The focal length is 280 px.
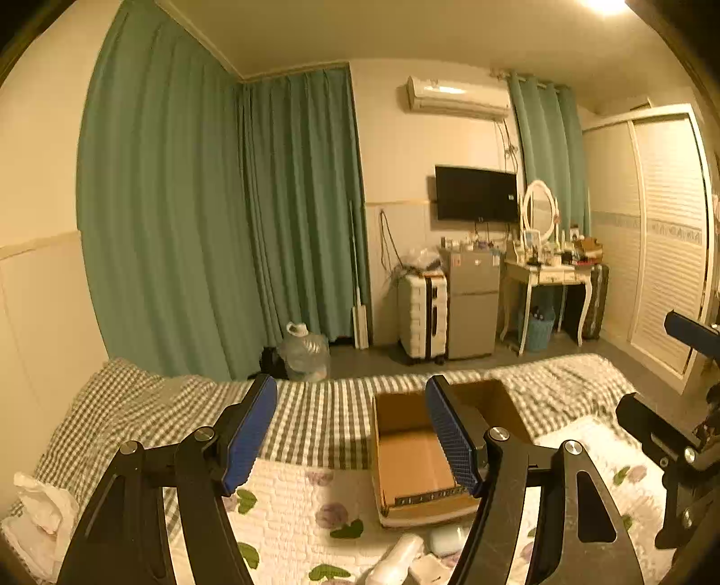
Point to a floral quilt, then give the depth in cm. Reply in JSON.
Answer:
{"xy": [288, 504], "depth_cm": 32.7}

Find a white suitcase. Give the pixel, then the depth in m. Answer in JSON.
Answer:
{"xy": [423, 311], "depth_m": 1.786}

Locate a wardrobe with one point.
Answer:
[666, 234]

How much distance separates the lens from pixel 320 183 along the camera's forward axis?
1990mm

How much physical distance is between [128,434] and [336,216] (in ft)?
6.518

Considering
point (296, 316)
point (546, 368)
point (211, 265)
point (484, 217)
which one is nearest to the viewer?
point (546, 368)

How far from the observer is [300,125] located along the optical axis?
6.064ft

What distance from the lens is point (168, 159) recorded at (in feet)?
3.168

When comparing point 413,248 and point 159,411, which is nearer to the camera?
point 159,411

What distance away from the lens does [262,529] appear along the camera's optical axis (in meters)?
0.278

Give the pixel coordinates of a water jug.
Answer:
(304,351)

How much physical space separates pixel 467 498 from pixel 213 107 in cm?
214.0

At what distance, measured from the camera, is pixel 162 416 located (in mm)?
457

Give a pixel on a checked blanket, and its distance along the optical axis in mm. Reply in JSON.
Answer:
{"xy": [324, 414], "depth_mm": 515}

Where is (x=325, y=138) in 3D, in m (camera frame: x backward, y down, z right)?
(-1.884, -1.334, -0.189)

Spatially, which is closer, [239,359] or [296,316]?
[239,359]

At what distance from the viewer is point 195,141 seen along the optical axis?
1180mm

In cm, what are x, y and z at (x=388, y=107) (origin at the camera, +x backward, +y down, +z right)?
(-175.3, -158.2, 30.7)

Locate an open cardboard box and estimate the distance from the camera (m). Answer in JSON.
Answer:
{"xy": [412, 450], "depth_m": 0.413}

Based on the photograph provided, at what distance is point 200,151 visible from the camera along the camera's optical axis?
125.5cm

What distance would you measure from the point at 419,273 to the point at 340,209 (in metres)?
0.789

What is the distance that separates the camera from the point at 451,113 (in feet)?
5.588

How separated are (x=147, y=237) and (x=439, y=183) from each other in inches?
74.87
